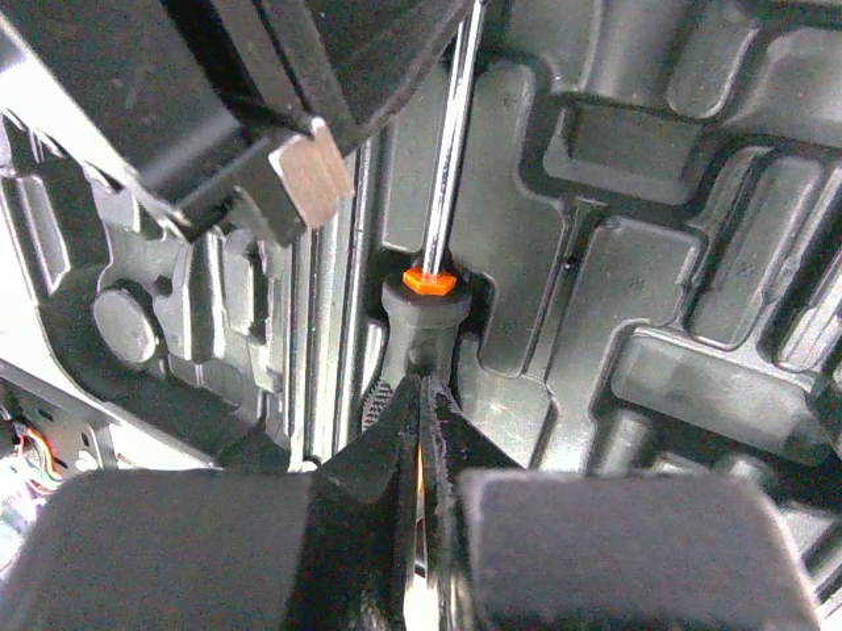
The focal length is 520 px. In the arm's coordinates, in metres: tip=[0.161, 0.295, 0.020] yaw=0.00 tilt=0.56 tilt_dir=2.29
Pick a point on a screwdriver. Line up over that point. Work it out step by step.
Screwdriver: pixel (425, 299)
Spot straight below the gripper: (423, 385)
Offset right in the picture ≈ 0.004 m
Offset up in the picture ≈ 0.030 m
Picture right, in the arm's axes = (cos(yaw), sin(yaw)) = (cos(0.00), sin(0.00)) = (1.000, 0.000)
Picture up, in the arm's axes = (-sin(yaw), cos(yaw)) = (0.000, 1.000)
Move = offset right * picture right + offset up * picture up = 0.004 * (1.000, 0.000) + 0.030 * (0.000, 1.000) = (0.004, 0.030) m
New position = tip + move = (0.161, 0.295) + (0.004, 0.030) = (0.165, 0.325) m
Distance to move = sqrt(0.004^2 + 0.030^2) = 0.030 m
Lined up before moving (within 0.02 m)? 0.030 >= 0.02, so no
